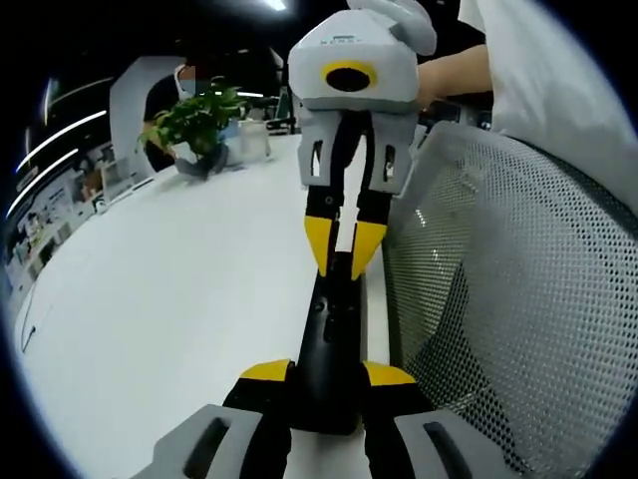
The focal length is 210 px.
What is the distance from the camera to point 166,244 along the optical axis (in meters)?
0.24

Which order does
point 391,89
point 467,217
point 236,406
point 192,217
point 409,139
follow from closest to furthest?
point 236,406 < point 391,89 < point 409,139 < point 467,217 < point 192,217

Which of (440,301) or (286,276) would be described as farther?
(286,276)

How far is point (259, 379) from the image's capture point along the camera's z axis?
0.273 ft

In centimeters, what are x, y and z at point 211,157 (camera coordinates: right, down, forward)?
(-36.0, -30.7, 51.2)

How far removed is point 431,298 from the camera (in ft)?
0.57

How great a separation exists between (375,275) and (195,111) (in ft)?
2.14

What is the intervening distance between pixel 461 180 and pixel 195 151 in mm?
691

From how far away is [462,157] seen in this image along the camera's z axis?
172 mm

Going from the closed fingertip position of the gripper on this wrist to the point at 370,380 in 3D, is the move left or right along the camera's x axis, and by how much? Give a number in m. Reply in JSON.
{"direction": "right", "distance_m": 0.021}

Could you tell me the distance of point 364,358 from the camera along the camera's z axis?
0.13 meters

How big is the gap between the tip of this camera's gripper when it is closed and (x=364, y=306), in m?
0.05

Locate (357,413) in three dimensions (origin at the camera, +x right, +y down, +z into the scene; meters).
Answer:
(0.014, 0.080, 0.088)

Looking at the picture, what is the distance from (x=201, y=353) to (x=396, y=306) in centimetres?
18.1

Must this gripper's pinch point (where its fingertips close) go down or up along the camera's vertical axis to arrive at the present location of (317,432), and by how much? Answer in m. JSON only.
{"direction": "down", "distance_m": 0.045}

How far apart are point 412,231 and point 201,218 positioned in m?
0.32

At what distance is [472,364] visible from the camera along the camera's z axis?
0.12 meters

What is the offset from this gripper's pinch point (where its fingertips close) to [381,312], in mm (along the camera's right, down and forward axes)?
(43, -7, 37)

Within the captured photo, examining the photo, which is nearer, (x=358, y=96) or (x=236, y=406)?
(x=236, y=406)

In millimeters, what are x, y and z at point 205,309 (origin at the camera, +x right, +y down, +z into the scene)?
(-110, 45, 159)

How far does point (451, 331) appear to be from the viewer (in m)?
0.14

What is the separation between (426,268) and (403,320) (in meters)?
0.06

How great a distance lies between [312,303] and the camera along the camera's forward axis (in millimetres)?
152

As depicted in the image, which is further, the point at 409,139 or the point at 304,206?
the point at 304,206

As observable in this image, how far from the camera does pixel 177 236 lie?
0.26 m

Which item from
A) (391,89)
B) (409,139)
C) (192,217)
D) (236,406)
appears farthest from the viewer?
(192,217)

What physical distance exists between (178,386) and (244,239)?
183 millimetres
